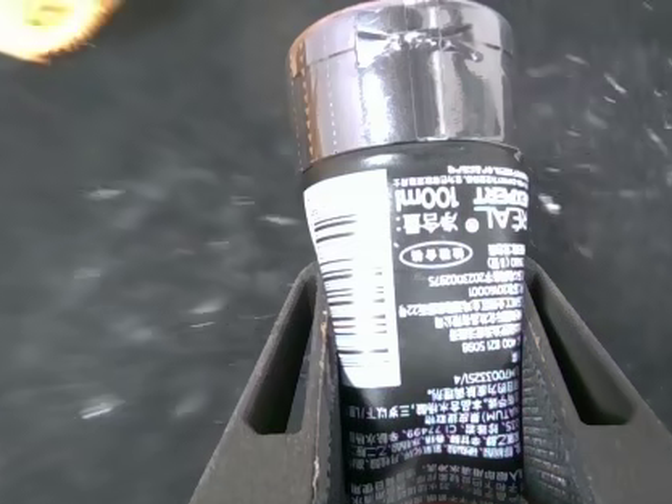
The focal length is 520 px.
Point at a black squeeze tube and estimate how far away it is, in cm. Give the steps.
Location: (413, 176)
Edges: (328, 298), (522, 276)
Span in the image = √((522 − 328)² + (298 − 276)²) = 195 px
Physical span ≈ 3.6 cm
Depth = focal length × physical span ÷ span in the image = 520 × 3.6 ÷ 195 = 9.6 cm
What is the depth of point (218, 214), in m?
0.188
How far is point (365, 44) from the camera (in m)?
0.088
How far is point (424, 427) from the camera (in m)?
0.090
